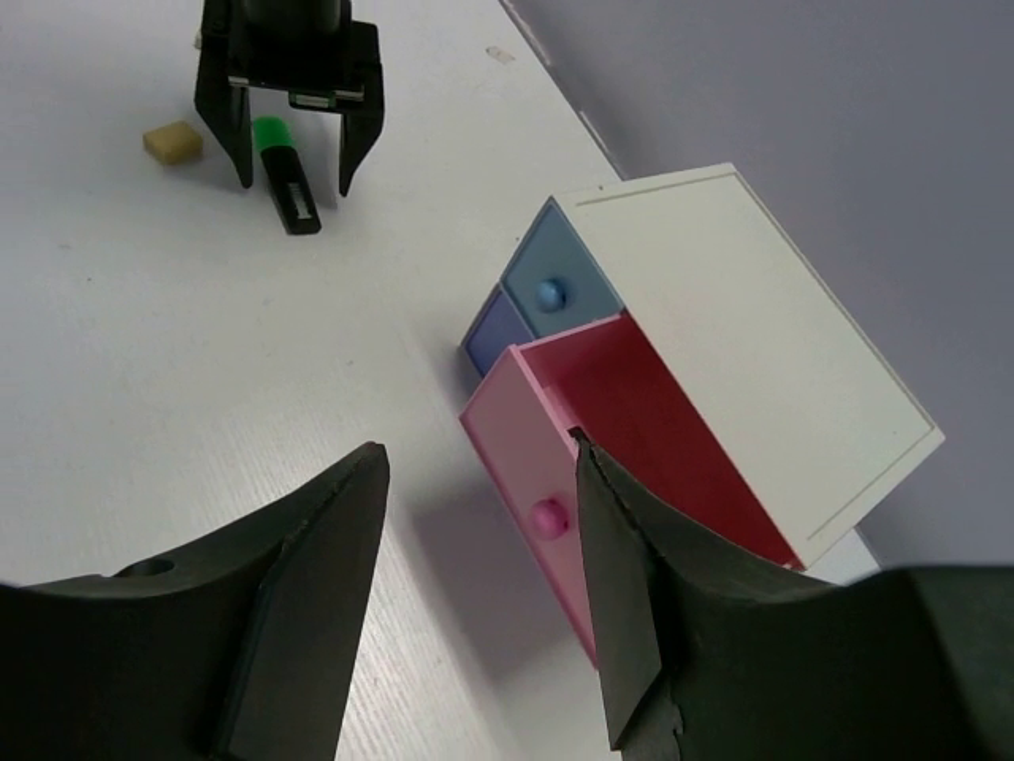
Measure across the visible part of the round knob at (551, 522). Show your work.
Real size ~ 1.9 cm
Endpoints: (542, 500), (557, 538)
Size in the image = sqrt((557 - 542)**2 + (538 - 500)**2) = 41 px
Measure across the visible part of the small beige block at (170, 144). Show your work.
Real size ~ 3.7 cm
Endpoints: (149, 152), (200, 135)
Size in the image = sqrt((200 - 149)**2 + (152 - 135)**2) = 54 px
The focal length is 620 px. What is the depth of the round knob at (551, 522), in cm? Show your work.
Distance = focal length * real size / size in the image = 620 * 1.9 / 41 = 28.7 cm
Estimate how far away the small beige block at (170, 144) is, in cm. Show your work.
Distance = focal length * real size / size in the image = 620 * 3.7 / 54 = 42.5 cm
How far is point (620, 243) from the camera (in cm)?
34.4
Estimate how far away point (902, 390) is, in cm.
38.6
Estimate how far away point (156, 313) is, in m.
0.388
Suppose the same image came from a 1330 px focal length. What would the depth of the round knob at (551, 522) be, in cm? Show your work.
Distance = focal length * real size / size in the image = 1330 * 1.9 / 41 = 61.6 cm
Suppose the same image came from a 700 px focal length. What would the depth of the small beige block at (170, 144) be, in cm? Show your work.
Distance = focal length * real size / size in the image = 700 * 3.7 / 54 = 48.0 cm
